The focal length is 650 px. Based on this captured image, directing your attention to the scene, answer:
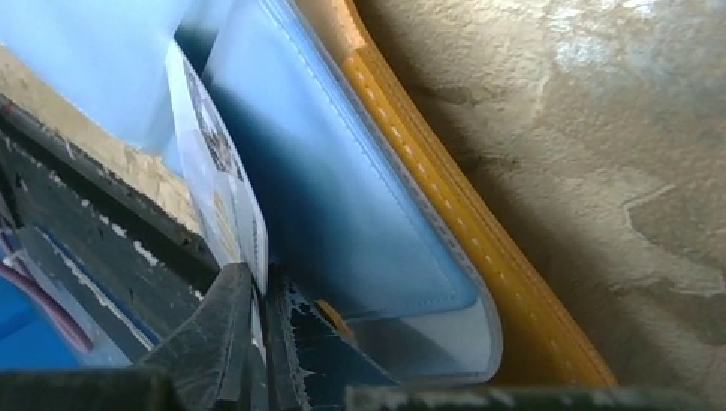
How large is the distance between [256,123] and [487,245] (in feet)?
0.155

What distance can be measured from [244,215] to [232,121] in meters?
0.018

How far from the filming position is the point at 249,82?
0.113 meters

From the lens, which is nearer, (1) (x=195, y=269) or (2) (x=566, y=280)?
(2) (x=566, y=280)

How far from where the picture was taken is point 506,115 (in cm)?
9.1

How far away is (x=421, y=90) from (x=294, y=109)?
22mm

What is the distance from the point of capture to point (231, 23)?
0.361 feet

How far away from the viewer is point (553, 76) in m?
0.083

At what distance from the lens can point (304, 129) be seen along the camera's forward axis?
4.21 inches

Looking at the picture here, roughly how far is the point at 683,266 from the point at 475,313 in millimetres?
28

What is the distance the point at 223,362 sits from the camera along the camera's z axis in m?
0.084

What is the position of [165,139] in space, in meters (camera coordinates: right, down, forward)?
(-0.048, -0.016, 0.153)

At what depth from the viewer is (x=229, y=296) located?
0.371 feet

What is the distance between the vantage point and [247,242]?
125 mm

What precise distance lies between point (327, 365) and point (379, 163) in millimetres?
30

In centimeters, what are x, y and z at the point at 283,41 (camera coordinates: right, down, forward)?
(-1.3, -2.6, 10.1)

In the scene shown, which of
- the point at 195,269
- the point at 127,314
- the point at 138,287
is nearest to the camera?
the point at 195,269

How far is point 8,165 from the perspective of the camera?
0.369 metres

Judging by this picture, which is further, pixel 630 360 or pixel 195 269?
pixel 195 269

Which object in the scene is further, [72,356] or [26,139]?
[72,356]

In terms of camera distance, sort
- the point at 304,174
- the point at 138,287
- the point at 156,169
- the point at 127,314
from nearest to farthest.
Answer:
the point at 304,174, the point at 156,169, the point at 138,287, the point at 127,314

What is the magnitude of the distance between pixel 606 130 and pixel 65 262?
1.134 ft

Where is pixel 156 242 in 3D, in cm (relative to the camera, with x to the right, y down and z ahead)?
(-7.8, 1.4, 23.9)
